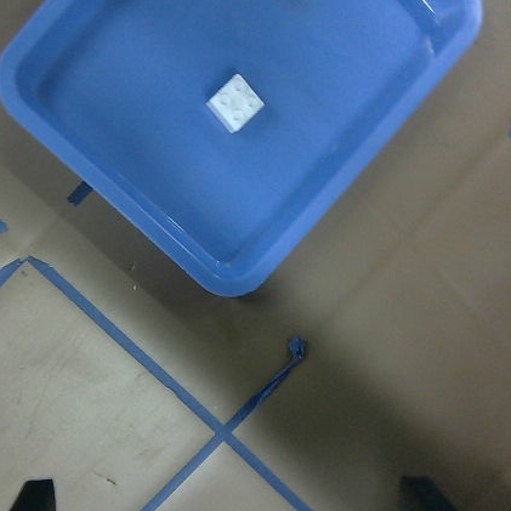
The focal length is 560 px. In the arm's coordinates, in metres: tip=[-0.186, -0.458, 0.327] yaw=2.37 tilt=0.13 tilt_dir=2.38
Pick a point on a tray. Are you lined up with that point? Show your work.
Tray: pixel (160, 171)
Spot straight below the gripper: (153, 306)
Gap right in the image ≈ 0.009 m
Gap up in the image ≈ 0.116 m
Image right, in the arm's axes = (cos(yaw), sin(yaw)) = (cos(2.37), sin(2.37)) = (-0.717, 0.697)
Image up, in the arm's axes = (-sin(yaw), cos(yaw)) = (-0.697, -0.717)
Move = gap right · image right + gap up · image up = 0.009 · (-0.717, 0.697) + 0.116 · (-0.697, -0.717) = (-0.087, -0.077) m
New position = tip + move = (-0.186, -0.458) + (-0.087, -0.077) = (-0.273, -0.535) m
Distance to move = √((-0.087)² + (-0.077)²) = 0.116 m
Lined up (within 0.02 m)? 0.116 ≥ 0.02, so no
